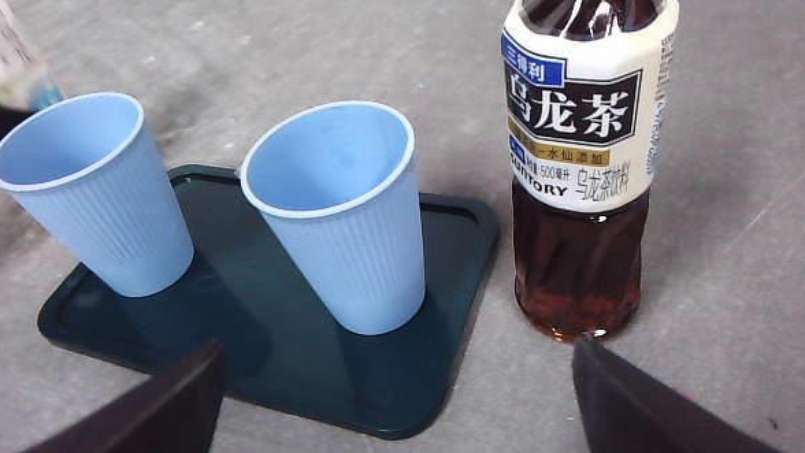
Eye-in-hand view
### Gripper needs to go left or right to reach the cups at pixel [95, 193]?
Left

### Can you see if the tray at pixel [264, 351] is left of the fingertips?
Yes

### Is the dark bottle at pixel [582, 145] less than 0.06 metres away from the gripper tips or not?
No

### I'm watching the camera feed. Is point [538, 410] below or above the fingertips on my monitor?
Below

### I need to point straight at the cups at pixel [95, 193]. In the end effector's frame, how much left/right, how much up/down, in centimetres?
15.6 centimetres left, 3.5 centimetres down

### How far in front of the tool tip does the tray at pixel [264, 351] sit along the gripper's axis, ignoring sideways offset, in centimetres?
18.4 centimetres

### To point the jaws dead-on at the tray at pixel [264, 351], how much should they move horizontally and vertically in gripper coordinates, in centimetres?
7.4 centimetres left, 12.2 centimetres down

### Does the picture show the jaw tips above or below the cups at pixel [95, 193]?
Below

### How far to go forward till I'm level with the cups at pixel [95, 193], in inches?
7.8 inches

